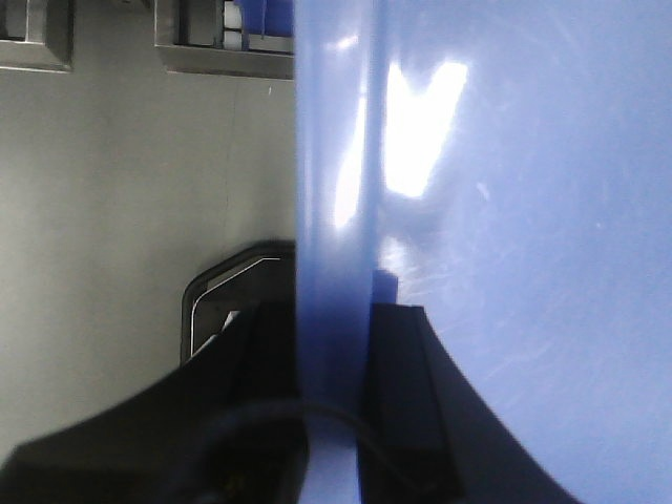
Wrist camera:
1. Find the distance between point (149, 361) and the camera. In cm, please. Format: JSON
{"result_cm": 108.4}
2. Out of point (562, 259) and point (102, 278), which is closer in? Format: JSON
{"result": "point (562, 259)"}
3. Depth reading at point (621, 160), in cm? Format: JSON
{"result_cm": 16.0}
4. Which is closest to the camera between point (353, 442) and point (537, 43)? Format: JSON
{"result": "point (353, 442)"}
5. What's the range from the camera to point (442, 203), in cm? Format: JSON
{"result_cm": 14.4}
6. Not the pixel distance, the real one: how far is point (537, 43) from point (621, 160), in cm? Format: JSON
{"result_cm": 4.8}
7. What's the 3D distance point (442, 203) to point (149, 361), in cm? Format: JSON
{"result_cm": 105.8}
